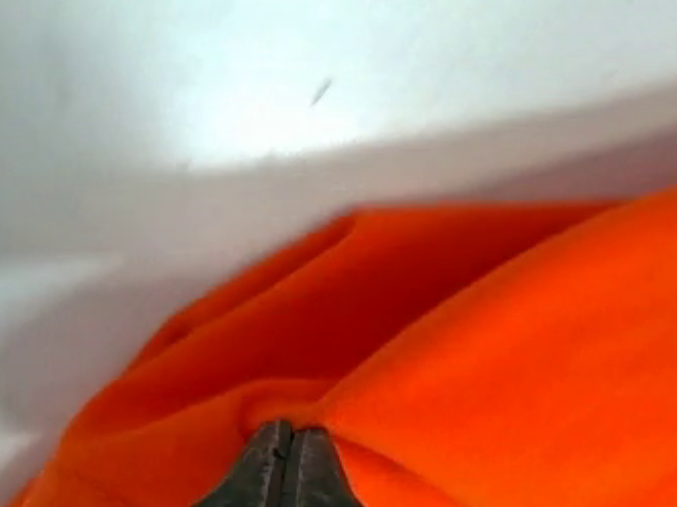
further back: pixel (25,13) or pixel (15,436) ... pixel (15,436)
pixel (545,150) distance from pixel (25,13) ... 12.3 centimeters
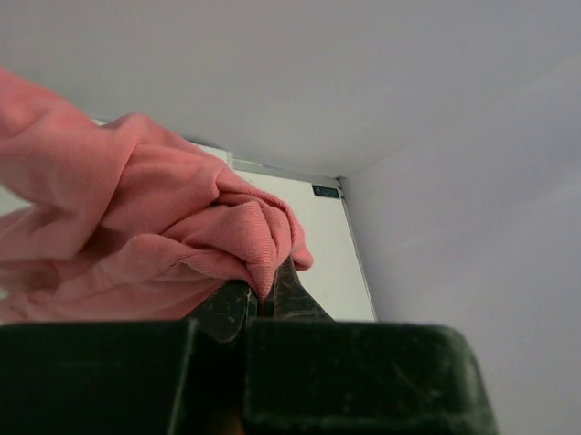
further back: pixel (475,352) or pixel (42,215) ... pixel (475,352)
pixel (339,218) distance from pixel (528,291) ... 45.2 centimeters
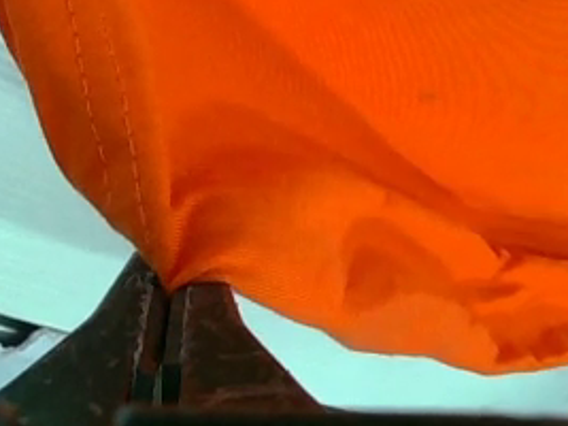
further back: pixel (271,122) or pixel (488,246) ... pixel (488,246)
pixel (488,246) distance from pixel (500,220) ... 1.1 centimeters
